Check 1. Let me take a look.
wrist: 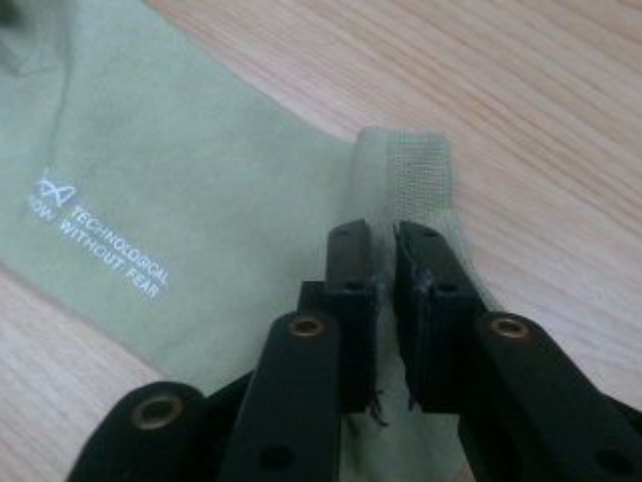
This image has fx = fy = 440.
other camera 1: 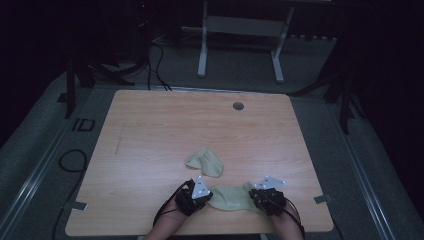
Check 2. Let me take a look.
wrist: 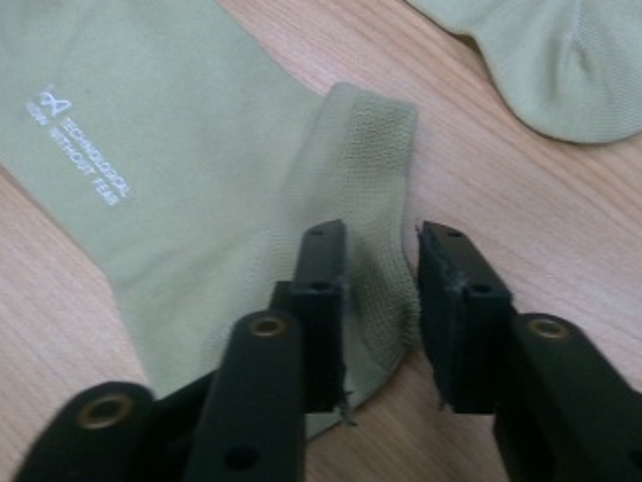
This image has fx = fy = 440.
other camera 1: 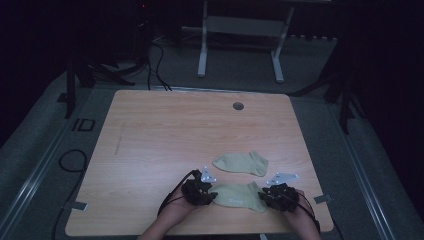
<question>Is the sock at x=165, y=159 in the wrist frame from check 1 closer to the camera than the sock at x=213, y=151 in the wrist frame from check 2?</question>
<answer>yes</answer>
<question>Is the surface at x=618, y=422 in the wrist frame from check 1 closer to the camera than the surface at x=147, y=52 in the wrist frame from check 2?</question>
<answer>yes</answer>
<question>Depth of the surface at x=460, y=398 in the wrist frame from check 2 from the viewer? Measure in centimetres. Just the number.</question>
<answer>7.6</answer>
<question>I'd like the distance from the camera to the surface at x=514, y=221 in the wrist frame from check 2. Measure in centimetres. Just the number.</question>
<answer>11.7</answer>
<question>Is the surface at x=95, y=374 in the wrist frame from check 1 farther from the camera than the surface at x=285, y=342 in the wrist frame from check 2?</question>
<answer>yes</answer>
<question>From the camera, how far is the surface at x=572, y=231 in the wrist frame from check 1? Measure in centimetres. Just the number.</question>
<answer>12.0</answer>
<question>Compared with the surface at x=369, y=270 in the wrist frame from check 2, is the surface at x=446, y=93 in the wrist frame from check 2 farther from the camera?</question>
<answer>yes</answer>
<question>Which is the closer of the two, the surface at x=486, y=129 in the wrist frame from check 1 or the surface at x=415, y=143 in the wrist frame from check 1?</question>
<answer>surface at x=415, y=143 in the wrist frame from check 1</answer>
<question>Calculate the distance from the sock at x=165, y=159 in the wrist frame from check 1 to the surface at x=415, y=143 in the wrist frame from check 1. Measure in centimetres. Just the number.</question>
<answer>5.8</answer>
